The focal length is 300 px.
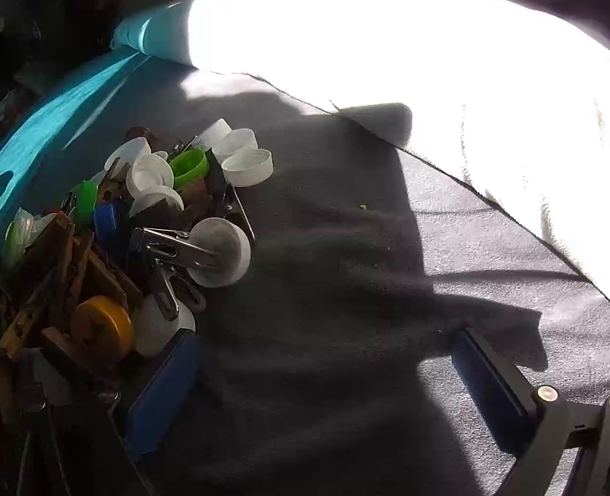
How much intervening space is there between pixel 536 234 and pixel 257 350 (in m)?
0.14

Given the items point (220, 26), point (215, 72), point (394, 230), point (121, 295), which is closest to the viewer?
point (121, 295)

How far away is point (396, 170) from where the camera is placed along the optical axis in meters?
0.16

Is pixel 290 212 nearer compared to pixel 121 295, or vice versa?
pixel 121 295

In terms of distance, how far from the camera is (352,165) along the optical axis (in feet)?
0.55

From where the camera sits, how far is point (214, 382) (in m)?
0.10

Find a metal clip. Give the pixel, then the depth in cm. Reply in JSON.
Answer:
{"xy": [172, 246], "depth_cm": 12.1}

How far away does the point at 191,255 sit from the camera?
0.405 feet

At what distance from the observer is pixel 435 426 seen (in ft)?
0.26

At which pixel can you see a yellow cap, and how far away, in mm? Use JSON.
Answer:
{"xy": [102, 325], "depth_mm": 98}

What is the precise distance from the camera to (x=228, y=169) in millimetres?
165

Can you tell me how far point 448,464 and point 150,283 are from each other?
5.34 inches

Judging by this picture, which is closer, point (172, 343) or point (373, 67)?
point (172, 343)

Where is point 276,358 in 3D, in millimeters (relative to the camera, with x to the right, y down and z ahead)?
(-11, 42, 107)

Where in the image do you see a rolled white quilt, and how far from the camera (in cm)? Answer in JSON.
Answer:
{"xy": [424, 86], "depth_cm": 13.3}

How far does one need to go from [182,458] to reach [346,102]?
221 millimetres

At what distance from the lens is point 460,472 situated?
6.9cm

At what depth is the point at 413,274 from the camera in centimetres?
11.9

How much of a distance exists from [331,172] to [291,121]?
0.07m

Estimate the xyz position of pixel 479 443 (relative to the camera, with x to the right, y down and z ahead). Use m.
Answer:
(0.059, 0.069, 0.073)
